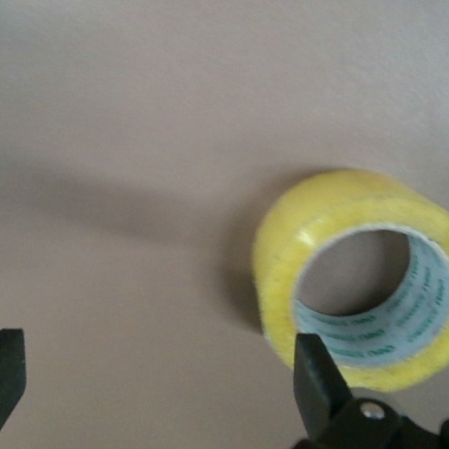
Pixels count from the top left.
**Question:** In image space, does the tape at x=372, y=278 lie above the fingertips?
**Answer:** Yes.

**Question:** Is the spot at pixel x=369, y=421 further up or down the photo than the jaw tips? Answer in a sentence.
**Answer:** In the photo, the spot at pixel x=369, y=421 appears further down.

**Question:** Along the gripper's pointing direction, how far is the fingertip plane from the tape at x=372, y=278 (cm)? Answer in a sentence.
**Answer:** The gripper's remaining advance to be level with the tape at x=372, y=278 is 10 cm.

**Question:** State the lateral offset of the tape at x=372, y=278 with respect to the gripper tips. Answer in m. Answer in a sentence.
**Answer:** The TCP must translate sideways to align with the tape at x=372, y=278, by 0.12 m to the right.

